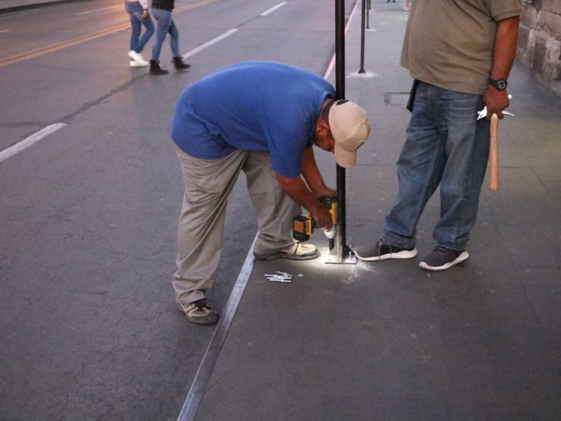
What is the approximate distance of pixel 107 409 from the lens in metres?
3.32

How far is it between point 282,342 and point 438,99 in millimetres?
1648

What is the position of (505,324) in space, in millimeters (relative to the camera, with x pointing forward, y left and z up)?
(3745, -1184, -603)

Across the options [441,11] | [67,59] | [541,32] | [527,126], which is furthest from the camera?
[67,59]

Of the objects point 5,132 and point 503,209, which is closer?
point 503,209

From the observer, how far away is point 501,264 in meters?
4.43

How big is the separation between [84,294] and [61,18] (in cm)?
1895

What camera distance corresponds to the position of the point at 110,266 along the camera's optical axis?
4.77m

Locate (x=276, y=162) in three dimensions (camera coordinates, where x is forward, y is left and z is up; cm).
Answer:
(347, 2, 23)

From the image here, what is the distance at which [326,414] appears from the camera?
3089 mm

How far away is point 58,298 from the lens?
171 inches

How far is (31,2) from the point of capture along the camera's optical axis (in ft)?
83.9

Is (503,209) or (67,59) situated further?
(67,59)

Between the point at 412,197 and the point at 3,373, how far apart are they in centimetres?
253

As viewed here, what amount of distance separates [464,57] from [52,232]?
3216 millimetres

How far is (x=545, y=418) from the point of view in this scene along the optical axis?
3.01 m

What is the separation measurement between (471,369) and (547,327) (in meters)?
0.61

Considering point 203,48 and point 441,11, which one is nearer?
point 441,11

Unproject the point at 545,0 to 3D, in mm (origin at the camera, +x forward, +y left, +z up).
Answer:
(10149, -3794, 2996)

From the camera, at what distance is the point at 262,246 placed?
455 cm

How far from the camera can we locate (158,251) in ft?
16.5

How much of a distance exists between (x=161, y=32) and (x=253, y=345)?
9252mm

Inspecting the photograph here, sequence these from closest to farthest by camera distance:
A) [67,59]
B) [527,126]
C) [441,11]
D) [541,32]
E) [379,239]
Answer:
1. [441,11]
2. [379,239]
3. [527,126]
4. [541,32]
5. [67,59]
